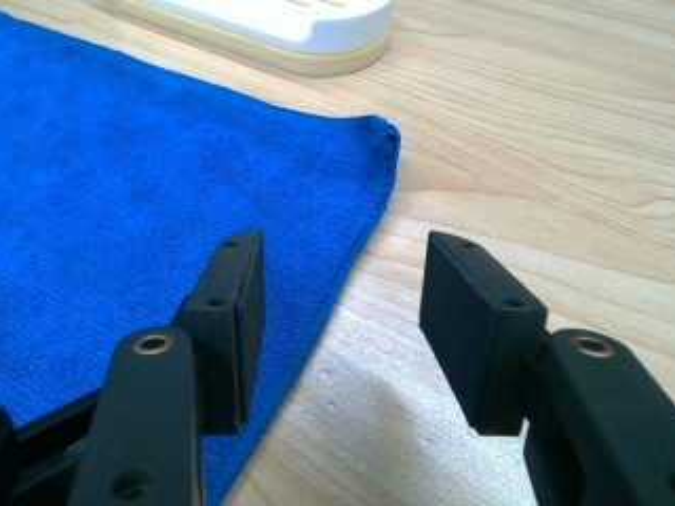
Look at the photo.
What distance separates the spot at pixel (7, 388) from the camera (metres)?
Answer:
0.118 m
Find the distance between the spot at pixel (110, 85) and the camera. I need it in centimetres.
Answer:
19.6 cm
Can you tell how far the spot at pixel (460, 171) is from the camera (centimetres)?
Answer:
17.6 cm
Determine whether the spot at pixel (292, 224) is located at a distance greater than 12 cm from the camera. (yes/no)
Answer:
yes
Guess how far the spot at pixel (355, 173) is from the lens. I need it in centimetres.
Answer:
17.1 cm
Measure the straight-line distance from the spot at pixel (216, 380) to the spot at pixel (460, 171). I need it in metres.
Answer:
0.132 m
